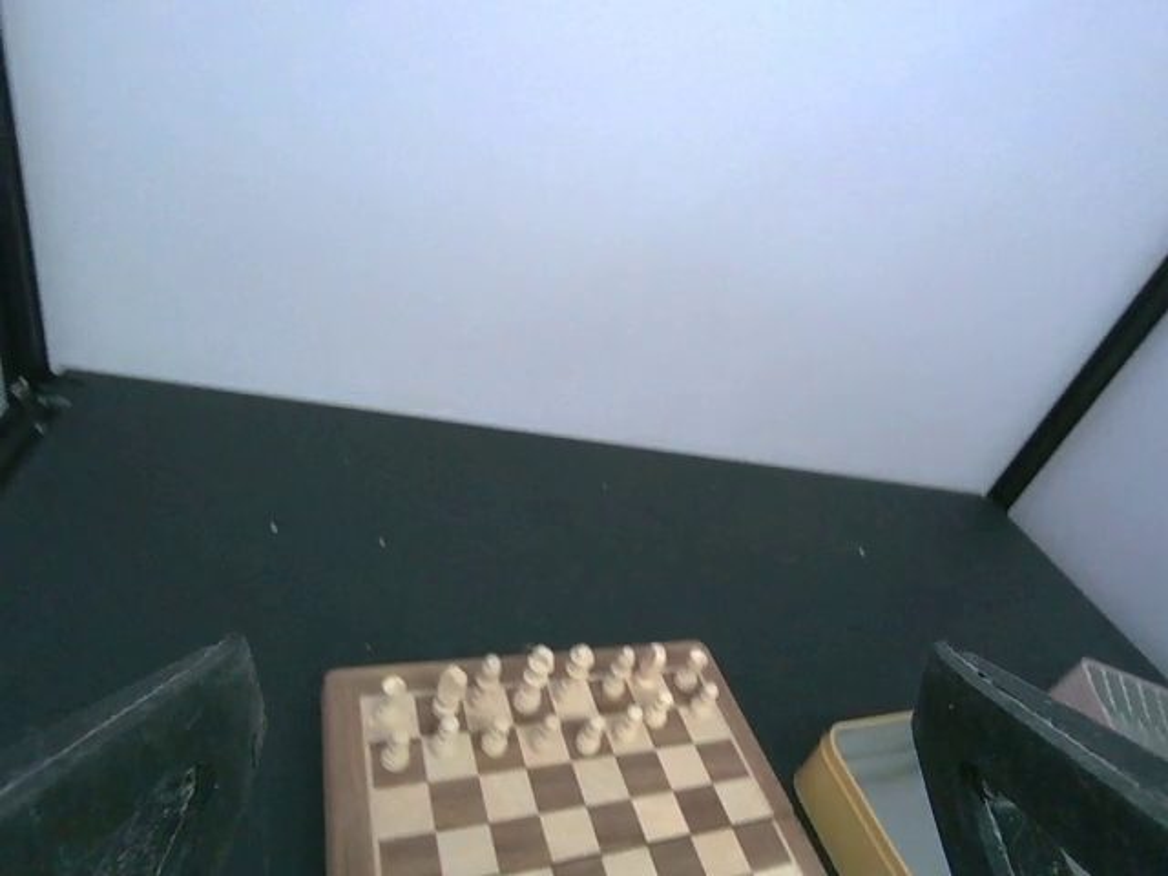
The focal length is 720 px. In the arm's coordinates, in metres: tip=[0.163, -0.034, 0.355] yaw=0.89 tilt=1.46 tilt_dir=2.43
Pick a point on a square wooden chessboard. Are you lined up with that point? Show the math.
Square wooden chessboard: at (683, 798)
Spot straight below the gripper: below the picture
Offset right in the picture ≈ 0.159 m
Offset up in the picture ≈ 0.201 m
Picture right, in the arm's axes = (cos(yaw), sin(yaw)) = (cos(0.89), sin(0.89)) = (0.629, 0.777)
Picture up, in the arm's axes = (-sin(yaw), cos(yaw)) = (-0.777, 0.629)
Move = offset right · picture right + offset up · picture up = 0.159 · (0.629, 0.777) + 0.201 · (-0.777, 0.629) = (-0.056, 0.250) m
Goal = tip + move = (0.163, -0.034) + (-0.056, 0.250) = (0.107, 0.216) m
Length of the move = √((-0.056)² + 0.250²) = 0.256 m
Lined up (within 0.02 m)? 0.256 ≥ 0.02, so no
